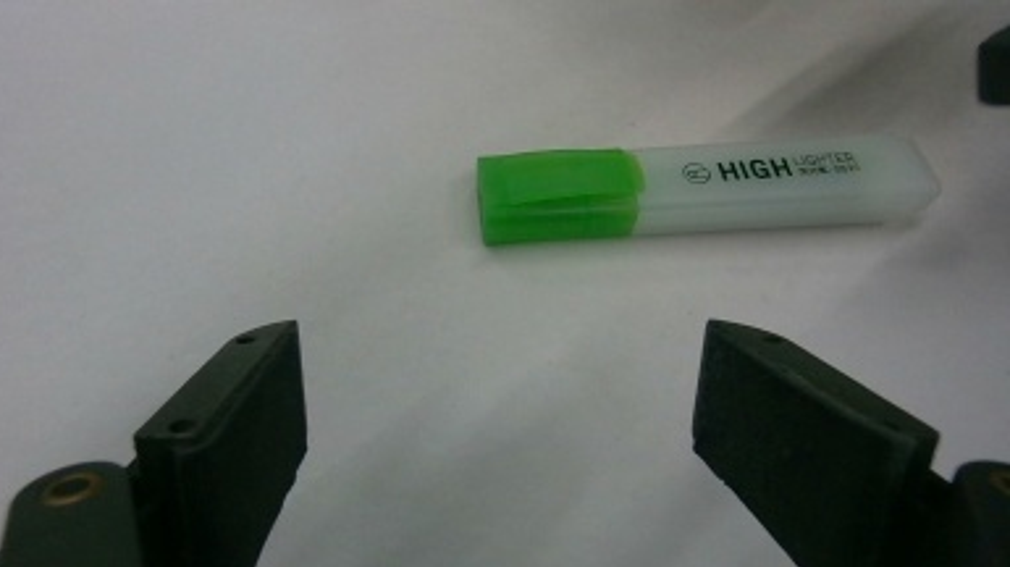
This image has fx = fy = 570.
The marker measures 0.024 m across.
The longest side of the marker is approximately 0.126 m.
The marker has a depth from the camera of 0.151 m.
